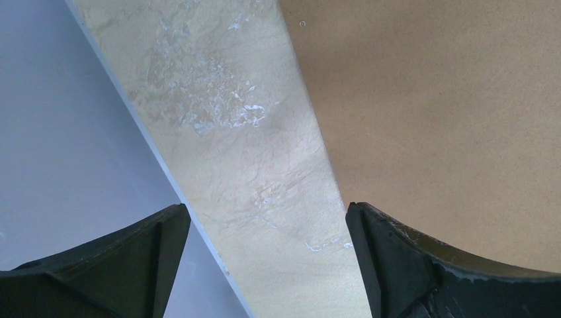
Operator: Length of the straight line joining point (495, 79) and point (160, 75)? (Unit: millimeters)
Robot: 271 millimeters
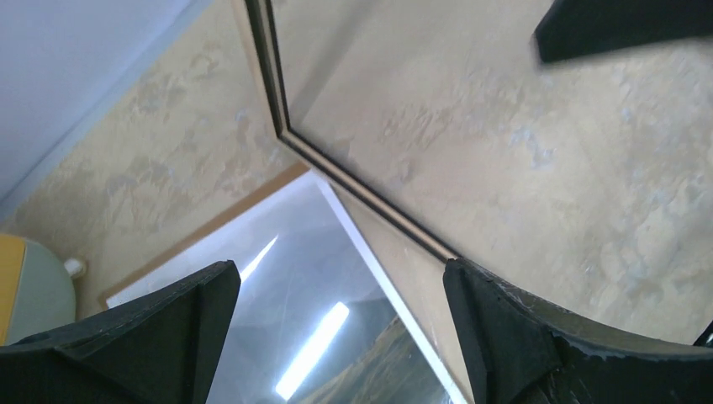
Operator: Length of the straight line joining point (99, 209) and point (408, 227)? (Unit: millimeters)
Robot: 380 millimeters
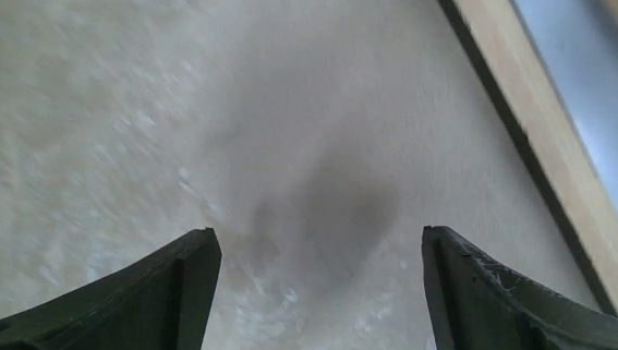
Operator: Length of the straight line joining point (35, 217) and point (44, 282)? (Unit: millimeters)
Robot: 27 millimeters
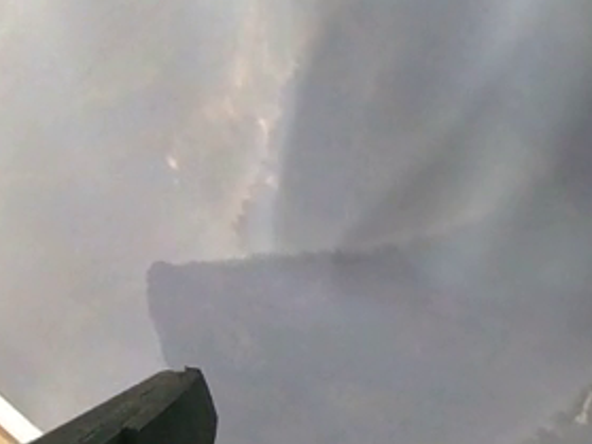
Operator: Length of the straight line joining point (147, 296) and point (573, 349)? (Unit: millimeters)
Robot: 94 millimeters
